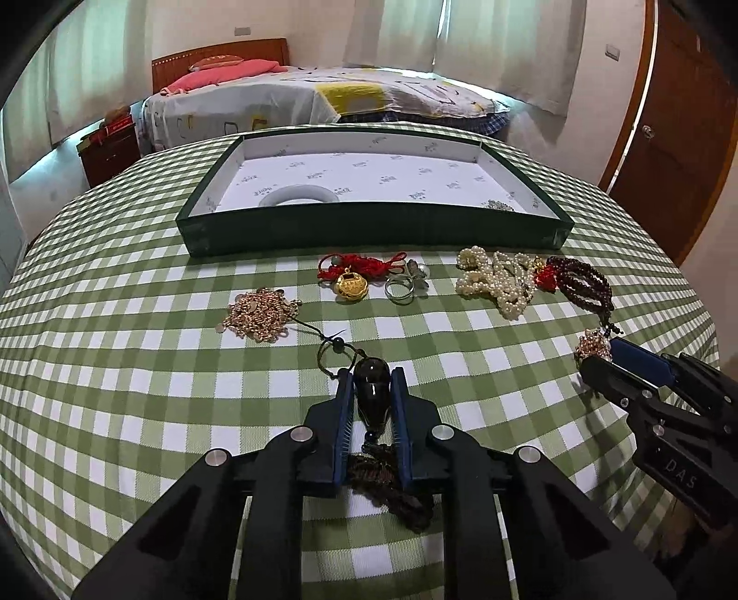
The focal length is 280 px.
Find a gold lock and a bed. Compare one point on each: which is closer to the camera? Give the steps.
Gold lock: at (351, 284), depth ≈ 16.2 cm
Bed: at (323, 97), depth ≈ 48.1 cm
Depths: 16.2 < 48.1
Closer to the camera: gold lock
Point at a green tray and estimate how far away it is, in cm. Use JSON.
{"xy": [369, 226], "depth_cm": 18.5}
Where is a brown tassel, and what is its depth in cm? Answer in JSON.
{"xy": [392, 485], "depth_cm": 9.5}
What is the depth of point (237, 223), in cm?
16.2
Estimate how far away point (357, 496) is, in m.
0.096
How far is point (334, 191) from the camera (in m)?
0.248
